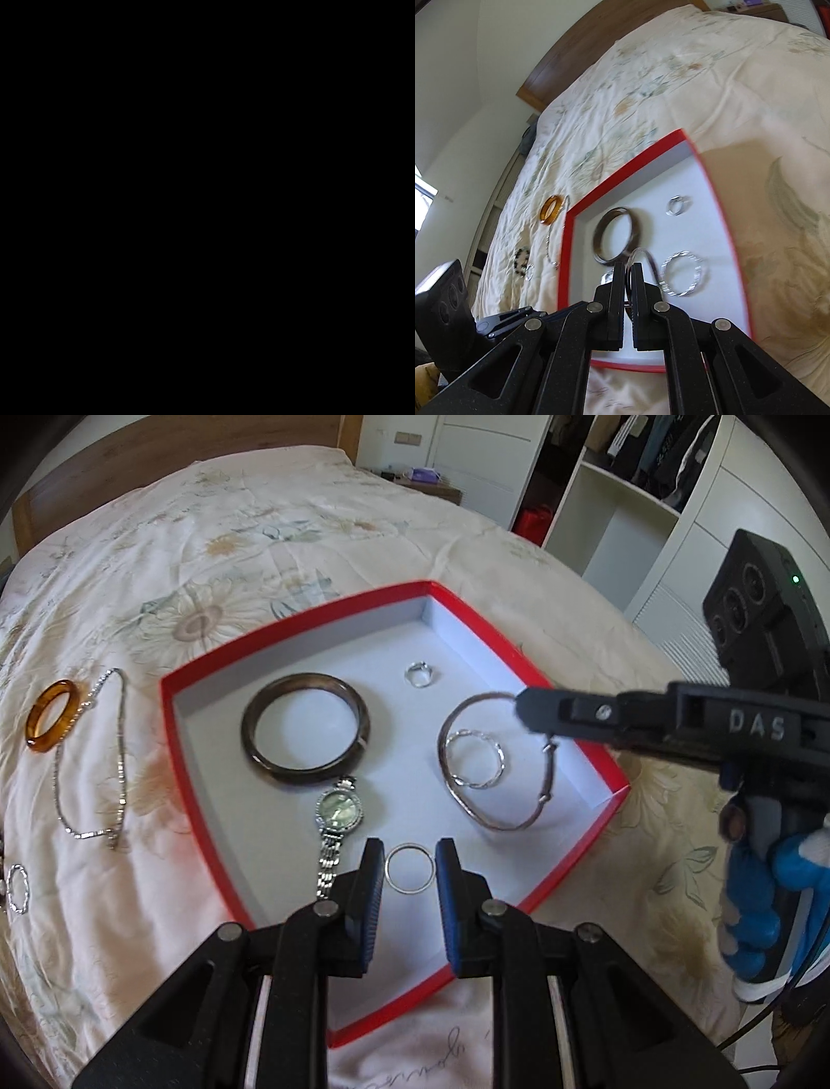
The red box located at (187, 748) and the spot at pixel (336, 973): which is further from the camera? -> I'd go with the red box located at (187, 748).
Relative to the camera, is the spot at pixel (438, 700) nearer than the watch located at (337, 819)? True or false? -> false
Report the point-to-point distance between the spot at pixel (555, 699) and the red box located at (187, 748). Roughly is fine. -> About 0.19 meters, straight-line.
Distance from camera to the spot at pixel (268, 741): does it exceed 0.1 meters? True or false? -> true
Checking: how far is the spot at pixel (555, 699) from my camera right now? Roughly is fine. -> 0.12 meters.
